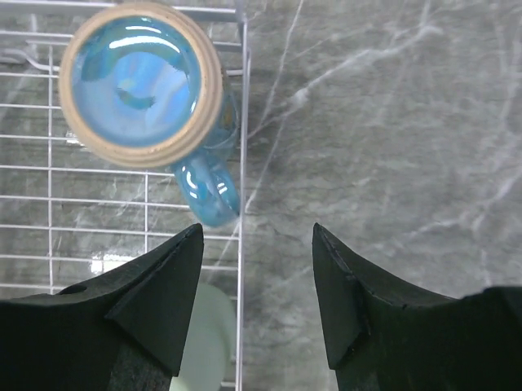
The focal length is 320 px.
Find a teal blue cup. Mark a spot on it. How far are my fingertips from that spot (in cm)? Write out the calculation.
Where the fingertips would meet: at (255, 233), depth ~ 14.9 cm
Teal blue cup: at (140, 84), depth ~ 15.5 cm
Ahead = object depth - fingertip depth = 15.5 - 14.9 = 0.6 cm
Right of the fingertips ~ -5.6 cm
Down from the fingertips ~ -7.2 cm
Distance = sqrt(ahead**2 + right**2 + down**2) = sqrt(0.6**2 + (-5.6)**2 + (-7.2)**2) = 9.1 cm
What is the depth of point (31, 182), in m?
0.319
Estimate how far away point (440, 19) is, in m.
0.308
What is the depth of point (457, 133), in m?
0.314
